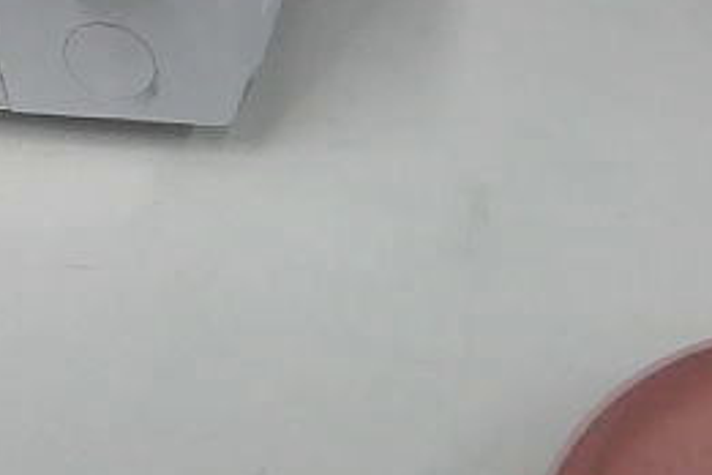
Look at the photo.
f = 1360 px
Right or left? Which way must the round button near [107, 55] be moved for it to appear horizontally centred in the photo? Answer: Right.
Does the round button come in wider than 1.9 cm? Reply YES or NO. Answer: YES.
